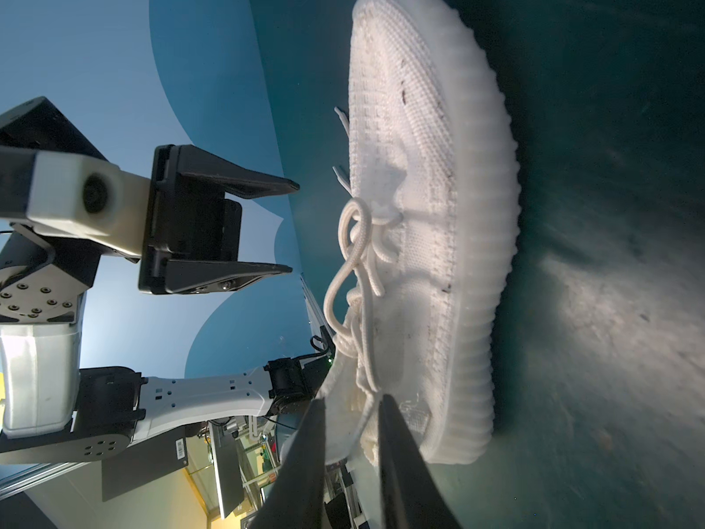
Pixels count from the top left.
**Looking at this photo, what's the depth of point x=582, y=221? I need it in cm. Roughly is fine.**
Roughly 10 centimetres.

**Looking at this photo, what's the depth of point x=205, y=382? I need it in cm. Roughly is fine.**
Roughly 48 centimetres.

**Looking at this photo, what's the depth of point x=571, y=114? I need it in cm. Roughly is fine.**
Roughly 9 centimetres.

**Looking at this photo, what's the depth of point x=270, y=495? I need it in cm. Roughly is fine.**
Roughly 7 centimetres.

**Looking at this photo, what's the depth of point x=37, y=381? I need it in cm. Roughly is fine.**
Roughly 32 centimetres.

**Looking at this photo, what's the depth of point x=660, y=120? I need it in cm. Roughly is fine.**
Roughly 7 centimetres.

